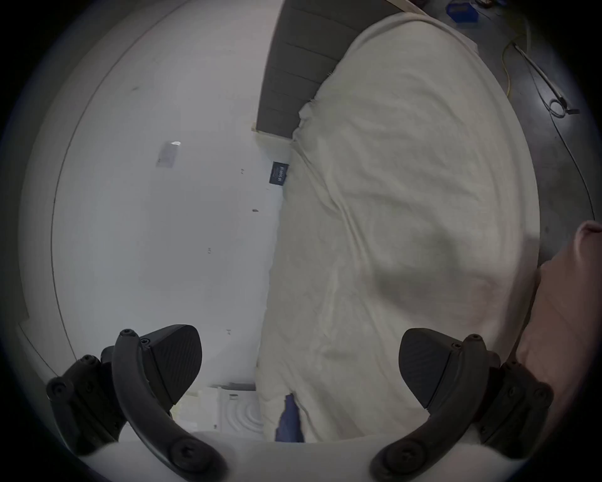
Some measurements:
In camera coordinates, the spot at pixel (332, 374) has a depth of 303 mm.
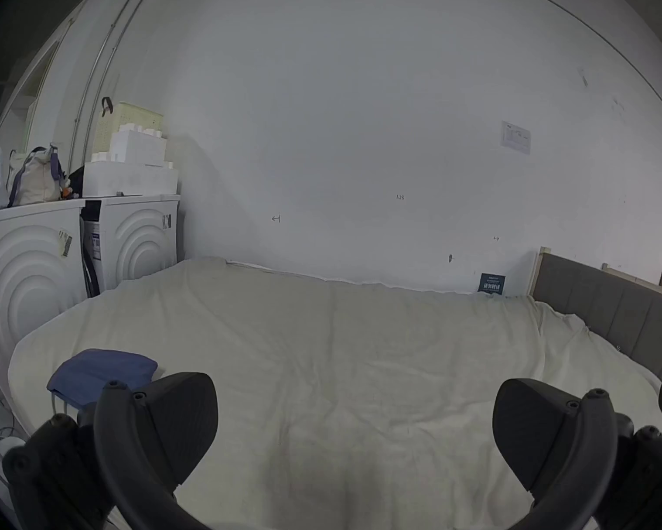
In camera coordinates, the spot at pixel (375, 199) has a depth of 1242 mm.
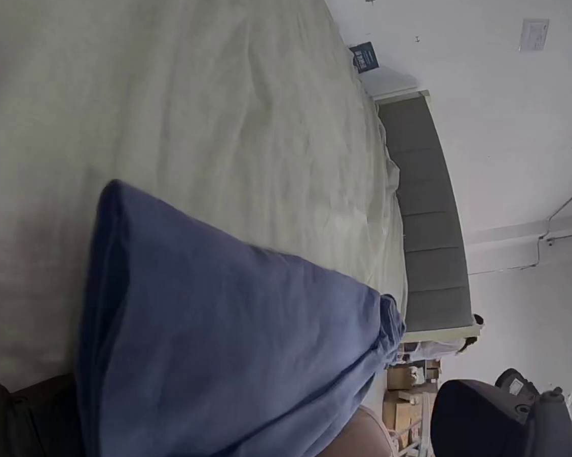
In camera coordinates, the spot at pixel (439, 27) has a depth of 950 mm.
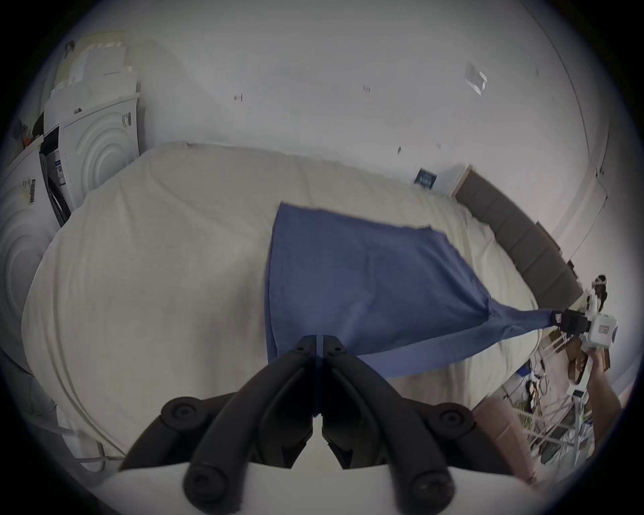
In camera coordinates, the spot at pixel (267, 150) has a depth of 825 mm.
